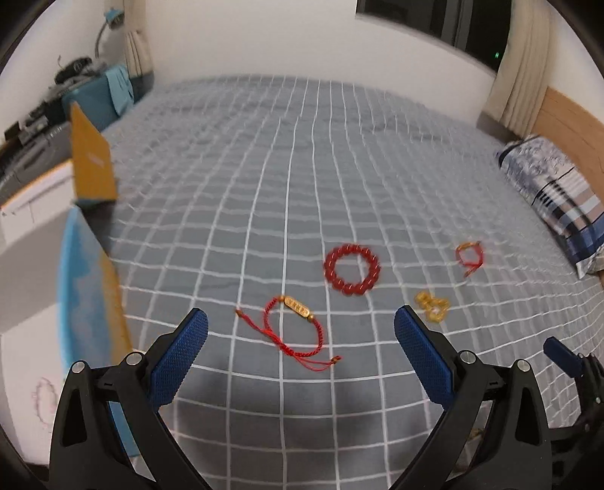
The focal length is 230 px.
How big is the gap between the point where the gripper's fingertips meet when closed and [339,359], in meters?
0.11

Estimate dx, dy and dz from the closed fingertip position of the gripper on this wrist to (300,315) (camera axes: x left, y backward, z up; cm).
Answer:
(-0.1, -10.5, -3.5)

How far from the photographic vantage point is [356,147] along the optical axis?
1.826 feet

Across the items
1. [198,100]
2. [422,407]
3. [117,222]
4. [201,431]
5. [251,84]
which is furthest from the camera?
[251,84]

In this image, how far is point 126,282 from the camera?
227mm

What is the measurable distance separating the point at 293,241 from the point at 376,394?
0.21m

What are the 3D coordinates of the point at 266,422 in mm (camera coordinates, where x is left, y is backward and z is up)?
(31, -164, -157)

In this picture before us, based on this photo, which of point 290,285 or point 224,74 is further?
point 224,74

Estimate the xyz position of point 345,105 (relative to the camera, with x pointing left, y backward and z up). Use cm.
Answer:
(-16.4, -72.0, 51.7)

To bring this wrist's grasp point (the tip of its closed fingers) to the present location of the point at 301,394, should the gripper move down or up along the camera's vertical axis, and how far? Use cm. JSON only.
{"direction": "down", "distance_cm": 10.1}

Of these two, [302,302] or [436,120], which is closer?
[302,302]

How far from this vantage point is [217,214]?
320mm

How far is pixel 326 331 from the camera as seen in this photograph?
226 millimetres

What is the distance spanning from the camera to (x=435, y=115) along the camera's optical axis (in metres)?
0.80

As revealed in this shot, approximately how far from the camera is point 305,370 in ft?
0.66

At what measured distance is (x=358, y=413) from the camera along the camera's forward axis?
0.17 meters

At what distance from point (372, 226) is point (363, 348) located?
19.0cm

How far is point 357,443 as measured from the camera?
153 millimetres

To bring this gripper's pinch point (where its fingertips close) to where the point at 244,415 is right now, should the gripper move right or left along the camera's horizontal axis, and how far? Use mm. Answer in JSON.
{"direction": "left", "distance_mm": 50}

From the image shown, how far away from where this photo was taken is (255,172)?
0.42 metres

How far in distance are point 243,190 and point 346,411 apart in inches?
13.50

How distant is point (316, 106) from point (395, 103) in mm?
357

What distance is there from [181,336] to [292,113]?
748mm

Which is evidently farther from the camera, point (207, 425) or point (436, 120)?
point (436, 120)

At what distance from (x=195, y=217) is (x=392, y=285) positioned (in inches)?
11.24

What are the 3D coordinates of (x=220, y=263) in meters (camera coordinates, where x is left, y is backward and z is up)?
(0.095, -0.265, -0.019)

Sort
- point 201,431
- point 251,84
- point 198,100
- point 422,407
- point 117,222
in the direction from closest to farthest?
point 201,431 < point 422,407 < point 117,222 < point 198,100 < point 251,84
